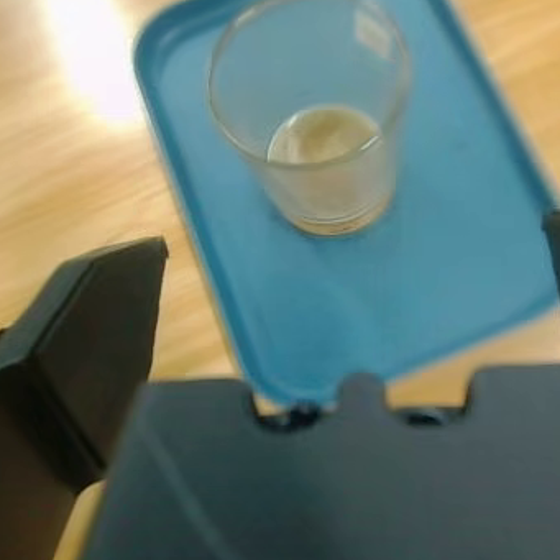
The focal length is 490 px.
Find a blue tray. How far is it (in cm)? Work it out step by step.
Pixel: (450, 270)
Edge pixels: (190, 229), (503, 101)
Apparent size = √((503 - 190)² + (229 - 101)²) = 338 px
True size ≈ 17.1 cm
Distance from the camera = focal length · true size / apparent size = 490 · 17.1 / 338 = 24.8 cm
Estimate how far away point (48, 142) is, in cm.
26.8
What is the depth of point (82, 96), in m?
0.272
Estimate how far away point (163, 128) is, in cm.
25.9
